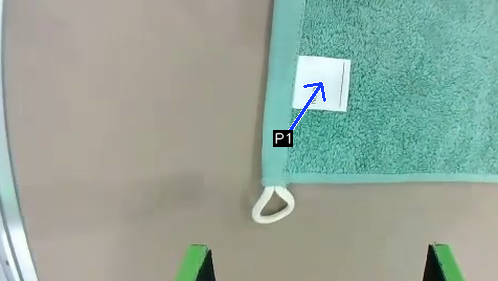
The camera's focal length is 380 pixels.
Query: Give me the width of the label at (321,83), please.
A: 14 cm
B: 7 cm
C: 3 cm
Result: C
